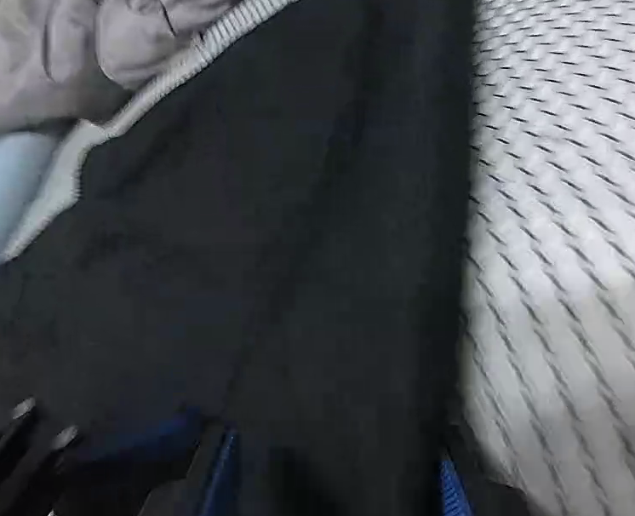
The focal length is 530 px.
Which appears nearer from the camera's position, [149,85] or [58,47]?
[149,85]

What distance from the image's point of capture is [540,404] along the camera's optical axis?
0.337 feet

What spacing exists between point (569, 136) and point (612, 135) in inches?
0.52

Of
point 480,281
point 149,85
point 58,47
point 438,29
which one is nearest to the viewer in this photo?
point 480,281

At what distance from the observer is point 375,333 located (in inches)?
5.49

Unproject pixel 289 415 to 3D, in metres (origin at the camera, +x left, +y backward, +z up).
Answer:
(0.008, -0.142, -0.044)

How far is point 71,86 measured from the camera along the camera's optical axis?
2.334ft

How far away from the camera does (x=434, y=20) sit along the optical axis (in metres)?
0.187

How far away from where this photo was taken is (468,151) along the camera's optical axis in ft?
0.522

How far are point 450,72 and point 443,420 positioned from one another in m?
0.119

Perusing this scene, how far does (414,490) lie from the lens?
0.109 metres

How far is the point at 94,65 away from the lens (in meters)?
0.653

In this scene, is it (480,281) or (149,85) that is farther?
(149,85)

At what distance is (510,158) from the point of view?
145mm

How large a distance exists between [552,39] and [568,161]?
5.9 centimetres

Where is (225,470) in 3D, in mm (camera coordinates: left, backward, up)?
(19, -100, -43)

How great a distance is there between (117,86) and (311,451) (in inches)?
24.25

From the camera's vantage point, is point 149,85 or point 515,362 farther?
point 149,85

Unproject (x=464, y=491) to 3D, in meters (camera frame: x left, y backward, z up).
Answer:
(-0.028, -0.089, -0.044)

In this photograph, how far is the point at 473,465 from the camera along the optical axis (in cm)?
9.8

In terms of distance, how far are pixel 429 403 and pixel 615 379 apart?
0.150 ft

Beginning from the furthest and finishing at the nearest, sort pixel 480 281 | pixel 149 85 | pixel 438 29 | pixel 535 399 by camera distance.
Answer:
pixel 149 85 → pixel 438 29 → pixel 480 281 → pixel 535 399

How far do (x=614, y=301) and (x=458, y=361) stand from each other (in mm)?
43
